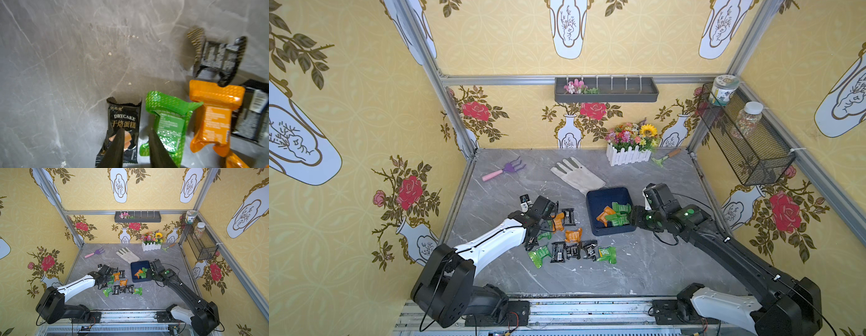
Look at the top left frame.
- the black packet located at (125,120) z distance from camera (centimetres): 12.2
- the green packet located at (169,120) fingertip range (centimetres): 5.0
